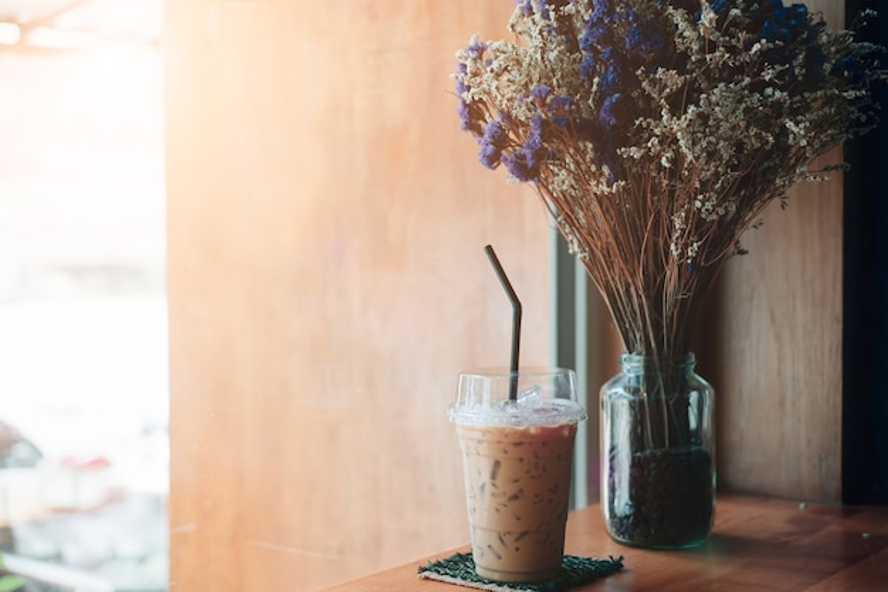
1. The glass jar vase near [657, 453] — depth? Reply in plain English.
Relative to the camera, the glass jar vase near [657, 453] sits at a depth of 1.39 metres.
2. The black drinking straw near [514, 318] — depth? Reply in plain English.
Relative to the camera, the black drinking straw near [514, 318] sits at a depth of 1.30 metres.
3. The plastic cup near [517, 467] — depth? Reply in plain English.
Relative to the camera, the plastic cup near [517, 467] sits at a depth of 1.25 metres.
